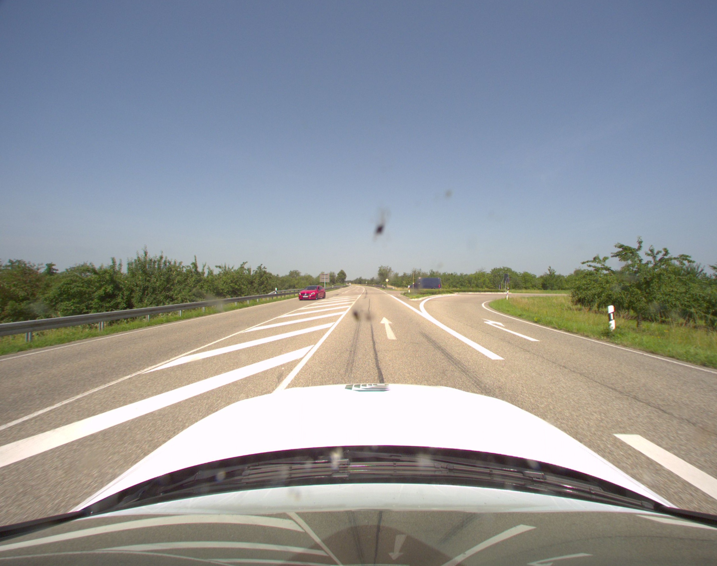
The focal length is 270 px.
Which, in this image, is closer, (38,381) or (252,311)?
(38,381)

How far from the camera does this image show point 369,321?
1133cm

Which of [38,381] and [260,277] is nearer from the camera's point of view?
[38,381]

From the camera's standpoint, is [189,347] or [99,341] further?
[99,341]

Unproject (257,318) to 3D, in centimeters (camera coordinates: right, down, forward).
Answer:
(-477, 164, 1289)

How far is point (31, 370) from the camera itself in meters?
5.26

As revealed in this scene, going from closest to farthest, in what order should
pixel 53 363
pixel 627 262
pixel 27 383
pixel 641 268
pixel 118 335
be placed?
1. pixel 27 383
2. pixel 53 363
3. pixel 118 335
4. pixel 641 268
5. pixel 627 262

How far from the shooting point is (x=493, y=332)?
337 inches

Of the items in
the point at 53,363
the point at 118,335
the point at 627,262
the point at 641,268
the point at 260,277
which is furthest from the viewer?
the point at 260,277

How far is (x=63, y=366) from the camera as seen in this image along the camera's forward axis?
5.51m

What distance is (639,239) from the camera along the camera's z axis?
51.0ft

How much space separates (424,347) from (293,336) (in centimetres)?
389

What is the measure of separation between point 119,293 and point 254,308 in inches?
308

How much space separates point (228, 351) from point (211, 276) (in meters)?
24.2

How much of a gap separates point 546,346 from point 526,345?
18.5 inches

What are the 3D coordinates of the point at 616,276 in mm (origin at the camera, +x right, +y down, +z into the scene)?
(15722, -407, 16151)

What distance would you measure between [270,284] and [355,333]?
3000 centimetres

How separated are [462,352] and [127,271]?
79.1 ft

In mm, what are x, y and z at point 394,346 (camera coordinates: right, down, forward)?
(871, 1539, 6570)

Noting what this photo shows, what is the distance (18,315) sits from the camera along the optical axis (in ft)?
74.1

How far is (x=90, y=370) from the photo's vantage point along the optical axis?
520cm

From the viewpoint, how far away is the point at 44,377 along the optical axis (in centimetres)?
492

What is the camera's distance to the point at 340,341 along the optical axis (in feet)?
23.9
